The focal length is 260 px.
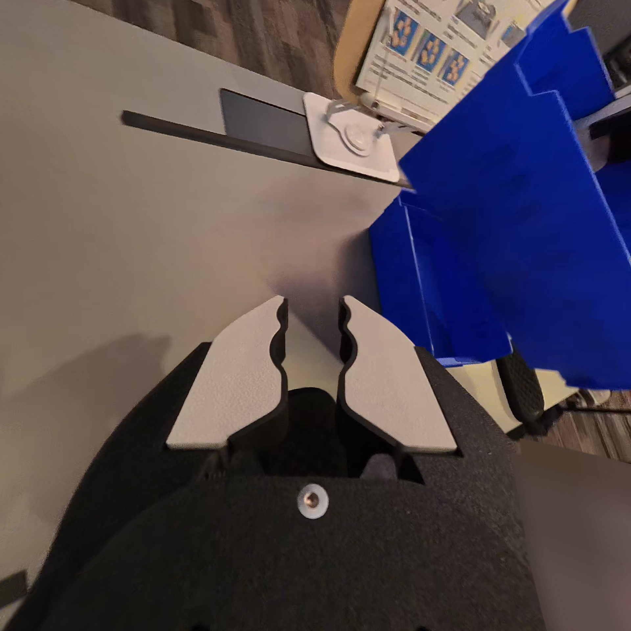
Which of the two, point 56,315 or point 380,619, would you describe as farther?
point 56,315

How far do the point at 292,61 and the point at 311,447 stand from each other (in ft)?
7.193

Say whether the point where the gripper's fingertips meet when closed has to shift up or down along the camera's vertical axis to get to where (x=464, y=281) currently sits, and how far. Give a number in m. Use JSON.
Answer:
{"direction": "up", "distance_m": 0.062}

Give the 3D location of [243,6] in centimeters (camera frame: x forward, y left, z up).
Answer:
(156.9, 42.6, 183.0)

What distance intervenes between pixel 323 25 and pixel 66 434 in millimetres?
2768

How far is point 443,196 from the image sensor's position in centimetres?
21.9

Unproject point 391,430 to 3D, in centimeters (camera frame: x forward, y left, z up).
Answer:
(6.6, -1.9, -2.9)

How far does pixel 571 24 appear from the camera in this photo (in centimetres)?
70.4

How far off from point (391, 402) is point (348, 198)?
0.514 meters

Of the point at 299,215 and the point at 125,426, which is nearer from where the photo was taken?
the point at 125,426

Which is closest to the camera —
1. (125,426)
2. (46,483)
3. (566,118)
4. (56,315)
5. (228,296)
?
(125,426)

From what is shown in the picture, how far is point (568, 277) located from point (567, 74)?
23.0 centimetres

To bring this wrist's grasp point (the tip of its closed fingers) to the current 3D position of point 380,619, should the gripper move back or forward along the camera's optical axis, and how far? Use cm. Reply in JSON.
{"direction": "back", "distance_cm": 10.7}

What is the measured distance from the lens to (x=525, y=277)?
0.715 ft

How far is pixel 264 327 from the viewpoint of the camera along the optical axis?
0.103 meters

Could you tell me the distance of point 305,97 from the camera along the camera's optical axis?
1.722 feet

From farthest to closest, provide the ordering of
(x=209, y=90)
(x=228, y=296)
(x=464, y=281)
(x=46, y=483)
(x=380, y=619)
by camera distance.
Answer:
(x=464, y=281) > (x=209, y=90) > (x=228, y=296) > (x=46, y=483) > (x=380, y=619)

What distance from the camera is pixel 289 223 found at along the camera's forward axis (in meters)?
0.437

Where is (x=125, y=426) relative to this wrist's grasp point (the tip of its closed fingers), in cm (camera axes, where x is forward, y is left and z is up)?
(-7.9, 4.6, -3.5)

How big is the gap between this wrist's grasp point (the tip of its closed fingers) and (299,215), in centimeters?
34.7

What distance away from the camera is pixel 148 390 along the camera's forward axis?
29.0 centimetres

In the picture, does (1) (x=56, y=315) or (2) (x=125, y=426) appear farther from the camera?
(1) (x=56, y=315)

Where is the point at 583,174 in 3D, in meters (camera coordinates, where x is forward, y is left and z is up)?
(0.158, -0.160, 0.084)

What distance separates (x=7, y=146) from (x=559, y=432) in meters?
2.929

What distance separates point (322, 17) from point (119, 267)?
8.781 ft

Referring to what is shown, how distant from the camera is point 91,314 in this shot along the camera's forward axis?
28.3 cm

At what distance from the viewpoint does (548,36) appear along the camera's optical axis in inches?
9.76
